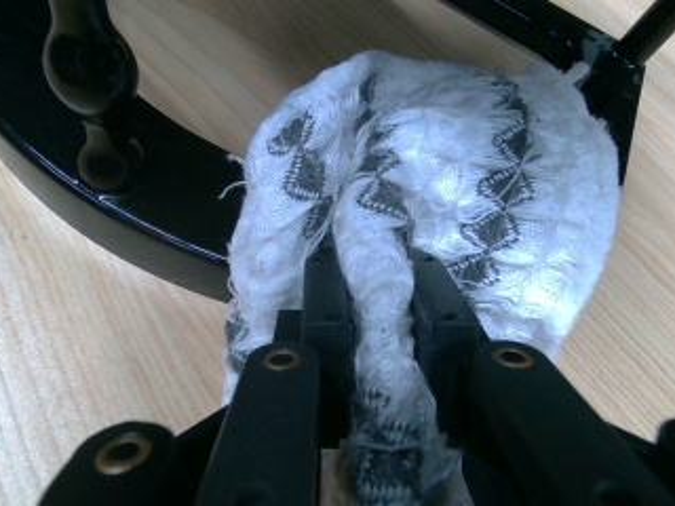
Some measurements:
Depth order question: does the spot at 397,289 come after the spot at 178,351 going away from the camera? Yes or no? No.
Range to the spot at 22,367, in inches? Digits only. 4.1
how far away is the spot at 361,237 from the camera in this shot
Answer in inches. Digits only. 3.5
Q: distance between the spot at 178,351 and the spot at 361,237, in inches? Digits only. 2.3
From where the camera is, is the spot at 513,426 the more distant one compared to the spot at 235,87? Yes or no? No.
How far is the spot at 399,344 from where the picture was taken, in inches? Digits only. 3.1
